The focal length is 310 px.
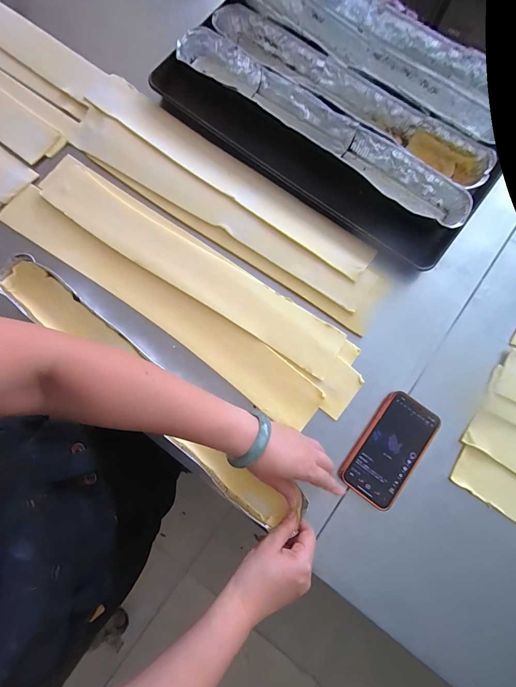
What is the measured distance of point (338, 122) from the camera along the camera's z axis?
21.47 inches

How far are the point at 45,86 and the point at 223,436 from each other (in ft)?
2.427

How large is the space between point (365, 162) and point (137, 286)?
46.3cm

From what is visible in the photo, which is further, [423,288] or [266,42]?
[266,42]

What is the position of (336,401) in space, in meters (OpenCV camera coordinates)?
(0.120, 0.088, 0.467)

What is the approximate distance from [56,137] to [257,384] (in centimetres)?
58.1

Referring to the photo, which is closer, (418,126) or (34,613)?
(34,613)

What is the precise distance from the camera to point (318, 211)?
0.520m

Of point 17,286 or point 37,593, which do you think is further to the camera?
point 17,286

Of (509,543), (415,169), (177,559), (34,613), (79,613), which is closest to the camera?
(34,613)

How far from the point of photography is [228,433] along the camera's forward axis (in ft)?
1.076

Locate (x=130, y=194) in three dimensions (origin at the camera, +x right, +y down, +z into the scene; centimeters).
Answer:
(-22.1, -25.7, 53.1)

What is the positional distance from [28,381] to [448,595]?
1.925 ft

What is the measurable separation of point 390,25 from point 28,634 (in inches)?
38.59

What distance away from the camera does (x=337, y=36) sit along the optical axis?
22.93 inches

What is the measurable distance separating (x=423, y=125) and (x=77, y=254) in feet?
2.093

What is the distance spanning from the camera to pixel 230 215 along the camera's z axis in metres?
0.526

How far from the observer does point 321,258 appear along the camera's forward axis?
19.94 inches

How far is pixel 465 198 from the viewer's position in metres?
0.498

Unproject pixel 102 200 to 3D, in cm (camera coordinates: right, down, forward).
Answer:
(-26.2, -24.2, 51.9)

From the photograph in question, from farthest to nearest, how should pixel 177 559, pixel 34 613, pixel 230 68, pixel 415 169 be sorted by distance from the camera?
1. pixel 177 559
2. pixel 230 68
3. pixel 415 169
4. pixel 34 613

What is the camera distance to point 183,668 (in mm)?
280

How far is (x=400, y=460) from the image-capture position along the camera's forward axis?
0.446 m
